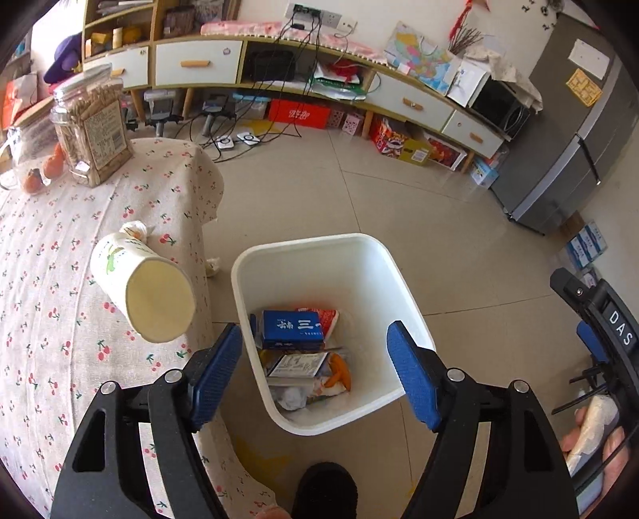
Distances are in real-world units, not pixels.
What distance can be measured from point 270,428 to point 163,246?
39.0cm

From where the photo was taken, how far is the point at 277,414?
0.653 ft

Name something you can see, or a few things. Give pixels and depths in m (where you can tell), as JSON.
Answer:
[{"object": "white bin", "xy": [320, 248], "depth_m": 0.333}, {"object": "table", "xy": [52, 304]}]

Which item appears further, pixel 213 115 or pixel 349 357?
pixel 213 115

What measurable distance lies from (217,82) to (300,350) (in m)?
1.013

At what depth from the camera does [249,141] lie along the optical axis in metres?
0.849

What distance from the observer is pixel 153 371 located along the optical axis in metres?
0.150

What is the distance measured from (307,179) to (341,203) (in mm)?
148

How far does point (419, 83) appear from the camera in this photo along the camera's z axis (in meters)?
0.843

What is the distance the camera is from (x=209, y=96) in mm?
804

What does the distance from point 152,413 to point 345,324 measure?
1.444ft

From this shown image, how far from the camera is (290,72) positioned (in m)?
0.800

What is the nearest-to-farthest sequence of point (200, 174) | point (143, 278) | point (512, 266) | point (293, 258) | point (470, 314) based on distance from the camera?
point (143, 278)
point (293, 258)
point (200, 174)
point (470, 314)
point (512, 266)

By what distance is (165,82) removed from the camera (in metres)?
0.663

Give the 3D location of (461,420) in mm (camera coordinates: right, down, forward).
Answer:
(41, 44, 50)

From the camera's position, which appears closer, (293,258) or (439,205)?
(293,258)

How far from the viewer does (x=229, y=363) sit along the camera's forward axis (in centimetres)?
9.1

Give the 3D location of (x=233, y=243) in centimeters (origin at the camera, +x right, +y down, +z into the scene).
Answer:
(-20.5, -5.2, 60.1)
